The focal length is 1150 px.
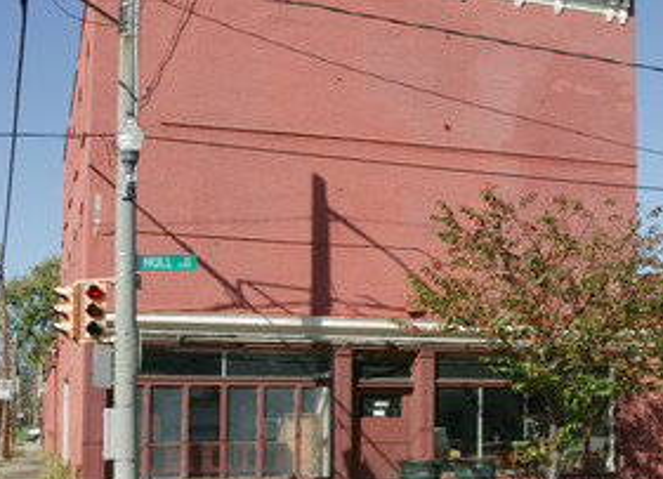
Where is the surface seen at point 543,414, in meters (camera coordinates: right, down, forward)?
(4.14, 3.41, 22.22)

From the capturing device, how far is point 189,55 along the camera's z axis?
21.1 metres

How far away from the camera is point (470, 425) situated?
2172 cm

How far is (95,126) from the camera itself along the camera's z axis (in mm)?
22372

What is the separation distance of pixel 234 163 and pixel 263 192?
71 cm

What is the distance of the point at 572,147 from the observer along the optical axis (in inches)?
906

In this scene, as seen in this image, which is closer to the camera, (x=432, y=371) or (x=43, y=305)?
(x=432, y=371)

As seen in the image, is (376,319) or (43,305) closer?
(376,319)

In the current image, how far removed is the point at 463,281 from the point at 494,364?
2380 millimetres

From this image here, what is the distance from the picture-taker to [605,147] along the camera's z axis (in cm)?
2321

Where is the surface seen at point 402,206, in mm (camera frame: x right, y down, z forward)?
(1345, -627, 21829)

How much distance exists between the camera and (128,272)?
1569 centimetres

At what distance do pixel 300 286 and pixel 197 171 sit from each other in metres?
2.76

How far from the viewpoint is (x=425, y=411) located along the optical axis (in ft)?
69.6

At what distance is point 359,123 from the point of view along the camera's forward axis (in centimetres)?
2183

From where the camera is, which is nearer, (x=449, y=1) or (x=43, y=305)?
(x=449, y=1)

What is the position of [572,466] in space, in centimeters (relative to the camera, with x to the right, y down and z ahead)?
(469, 442, 2214)

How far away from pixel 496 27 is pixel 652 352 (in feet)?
25.4

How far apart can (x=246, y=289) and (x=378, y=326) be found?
2.46 metres

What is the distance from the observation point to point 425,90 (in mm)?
22330

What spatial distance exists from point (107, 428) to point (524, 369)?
665cm
